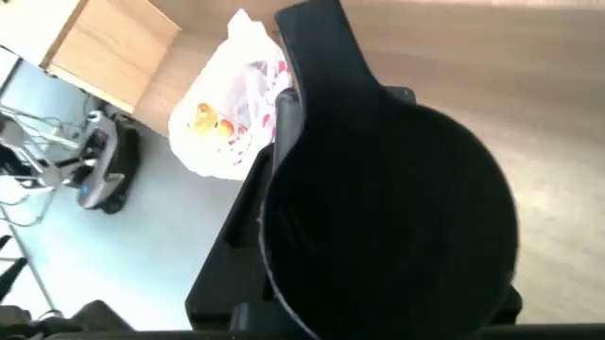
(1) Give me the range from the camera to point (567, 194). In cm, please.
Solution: 38.7 cm.
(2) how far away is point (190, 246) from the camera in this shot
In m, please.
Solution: 1.649 m.
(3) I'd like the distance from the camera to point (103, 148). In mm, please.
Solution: 1963 mm.
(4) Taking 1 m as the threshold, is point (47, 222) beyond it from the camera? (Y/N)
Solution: Y.
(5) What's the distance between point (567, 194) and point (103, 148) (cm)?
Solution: 225.0 cm.
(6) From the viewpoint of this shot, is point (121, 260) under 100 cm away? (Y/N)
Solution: N.
